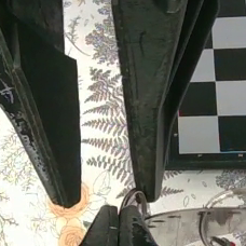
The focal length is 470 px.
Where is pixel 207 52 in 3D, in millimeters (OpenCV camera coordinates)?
(82, -68, 458)

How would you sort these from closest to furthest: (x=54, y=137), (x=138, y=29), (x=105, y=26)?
(x=138, y=29) < (x=54, y=137) < (x=105, y=26)

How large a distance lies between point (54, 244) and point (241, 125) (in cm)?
20.0

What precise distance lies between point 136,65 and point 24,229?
1.074 feet

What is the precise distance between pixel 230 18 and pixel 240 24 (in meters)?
0.01

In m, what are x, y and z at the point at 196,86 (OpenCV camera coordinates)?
(0.070, -0.033, 0.444)

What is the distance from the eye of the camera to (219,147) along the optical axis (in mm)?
417

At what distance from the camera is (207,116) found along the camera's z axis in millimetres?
431

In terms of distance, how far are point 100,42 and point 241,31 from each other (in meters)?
0.14

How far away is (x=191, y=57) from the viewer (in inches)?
6.45

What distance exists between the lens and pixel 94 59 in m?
0.49

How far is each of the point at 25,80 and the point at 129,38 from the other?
35mm

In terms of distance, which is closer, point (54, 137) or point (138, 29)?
point (138, 29)

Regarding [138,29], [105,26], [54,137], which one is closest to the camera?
[138,29]

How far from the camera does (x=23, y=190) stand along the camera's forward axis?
0.44 m

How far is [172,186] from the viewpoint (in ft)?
1.40

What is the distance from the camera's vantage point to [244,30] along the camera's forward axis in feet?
1.52

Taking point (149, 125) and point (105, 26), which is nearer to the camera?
point (149, 125)

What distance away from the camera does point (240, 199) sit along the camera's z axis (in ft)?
1.37

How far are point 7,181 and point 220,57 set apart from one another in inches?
9.26

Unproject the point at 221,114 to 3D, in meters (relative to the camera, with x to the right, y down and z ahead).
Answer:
(0.090, -0.007, 0.430)

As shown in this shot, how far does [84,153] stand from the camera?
44.7 cm
